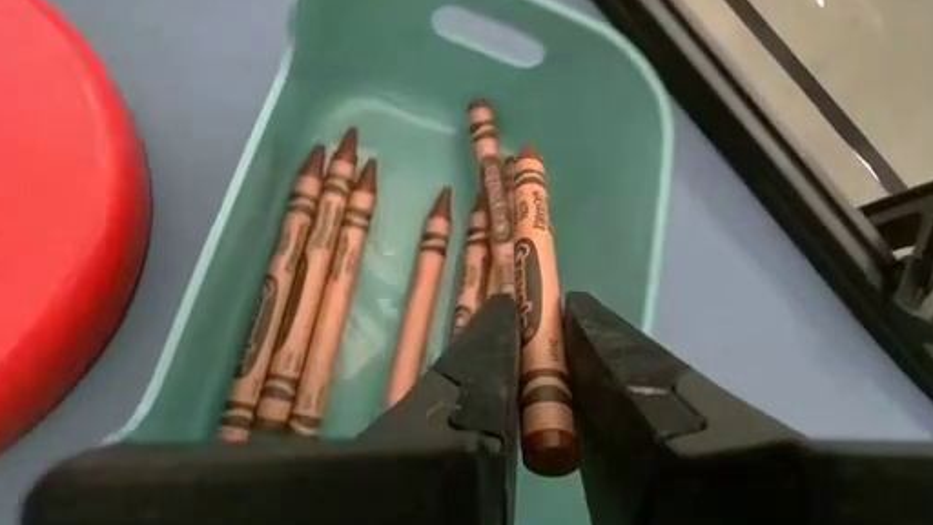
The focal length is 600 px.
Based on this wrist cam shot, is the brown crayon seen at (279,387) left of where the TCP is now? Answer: yes
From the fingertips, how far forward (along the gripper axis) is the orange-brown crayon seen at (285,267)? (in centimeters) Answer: 5.7 cm
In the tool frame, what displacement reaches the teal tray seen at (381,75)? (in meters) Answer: left by 0.043 m, then up by 0.037 m, then forward by 0.099 m
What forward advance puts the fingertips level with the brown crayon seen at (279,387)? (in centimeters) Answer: 3.7 cm
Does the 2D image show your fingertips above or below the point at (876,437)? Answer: above
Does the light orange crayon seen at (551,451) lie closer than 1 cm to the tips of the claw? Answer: no
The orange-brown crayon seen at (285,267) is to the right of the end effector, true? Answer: no
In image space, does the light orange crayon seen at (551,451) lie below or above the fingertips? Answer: below
